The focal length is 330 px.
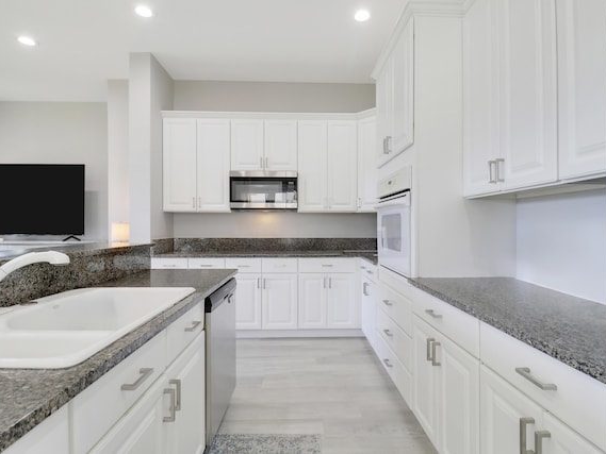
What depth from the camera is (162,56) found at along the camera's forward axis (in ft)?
11.6

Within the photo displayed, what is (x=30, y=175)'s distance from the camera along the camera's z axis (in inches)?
176

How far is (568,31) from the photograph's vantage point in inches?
46.8

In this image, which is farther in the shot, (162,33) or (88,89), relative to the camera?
(88,89)

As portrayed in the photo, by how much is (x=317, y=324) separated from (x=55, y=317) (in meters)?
2.65

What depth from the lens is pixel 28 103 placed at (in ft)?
15.4

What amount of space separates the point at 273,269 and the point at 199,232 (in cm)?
124

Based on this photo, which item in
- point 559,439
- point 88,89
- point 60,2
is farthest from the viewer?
point 88,89

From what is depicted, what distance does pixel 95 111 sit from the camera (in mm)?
4750

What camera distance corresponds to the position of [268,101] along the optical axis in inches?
163

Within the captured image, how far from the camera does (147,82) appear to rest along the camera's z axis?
3.48 meters

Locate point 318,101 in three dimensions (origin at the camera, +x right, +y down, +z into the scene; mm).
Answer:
(201, -1584, 4168)

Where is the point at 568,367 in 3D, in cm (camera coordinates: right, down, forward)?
(66, 35, 82)

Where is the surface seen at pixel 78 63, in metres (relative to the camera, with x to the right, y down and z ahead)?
(-2.50, -1.82, 3.68)

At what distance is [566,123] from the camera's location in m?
1.20

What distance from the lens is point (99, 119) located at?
4754mm

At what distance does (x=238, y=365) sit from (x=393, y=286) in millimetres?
1525

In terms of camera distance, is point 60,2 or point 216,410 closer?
point 216,410

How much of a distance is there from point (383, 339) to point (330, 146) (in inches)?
88.9

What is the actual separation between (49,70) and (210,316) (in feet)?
13.3

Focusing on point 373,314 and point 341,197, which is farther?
point 341,197

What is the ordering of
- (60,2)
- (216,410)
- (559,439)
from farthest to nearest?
(60,2) > (216,410) > (559,439)

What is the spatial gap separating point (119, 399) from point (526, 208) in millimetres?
2105
